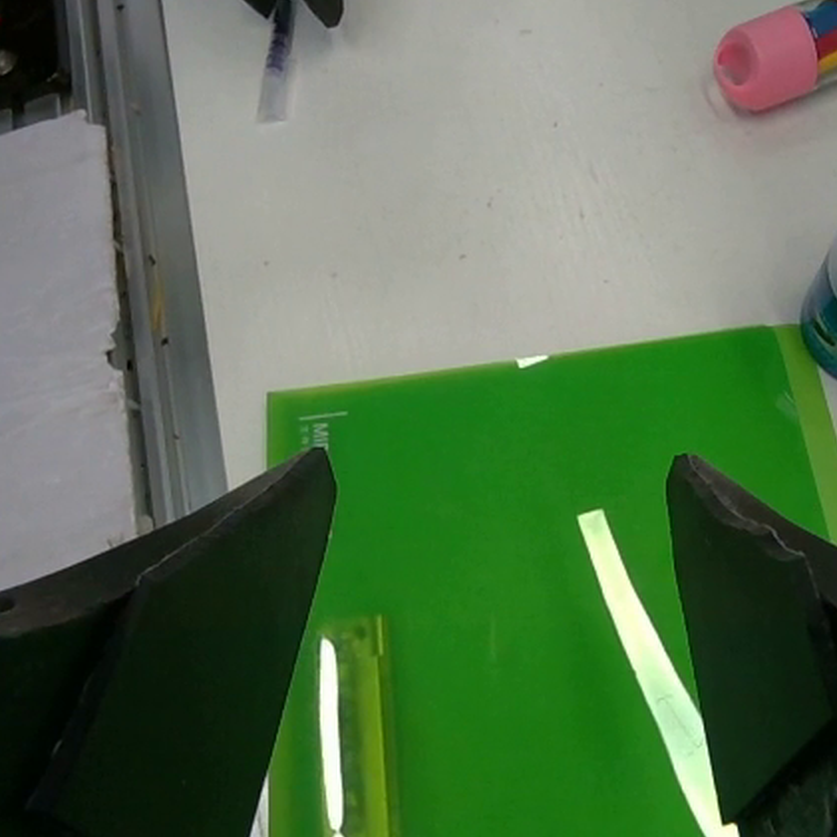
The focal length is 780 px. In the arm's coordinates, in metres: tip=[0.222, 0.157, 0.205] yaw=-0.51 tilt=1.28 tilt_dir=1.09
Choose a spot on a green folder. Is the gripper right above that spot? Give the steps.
Green folder: at (472, 712)
Going straight down, the gripper lands at: (552, 600)
Gap right in the picture: about -0.032 m
Gap up in the picture: about -0.043 m
Picture right, in the arm's axes = (cos(yaw), sin(yaw)) = (cos(-0.51), sin(-0.51)) = (0.873, -0.488)
Picture up, in the arm's axes = (-sin(yaw), cos(yaw)) = (0.488, 0.873)
Move = gap right * picture right + gap up * picture up = -0.032 * (0.873, -0.488) + (-0.043) * (0.488, 0.873) = (-0.049, -0.022) m
Target = tip + move = (0.222, 0.157) + (-0.049, -0.022) = (0.173, 0.135) m
Distance to move = sqrt((-0.049)^2 + (-0.022)^2) = 0.054 m
Lined up (within 0.02 m)? 0.054 >= 0.02, so no
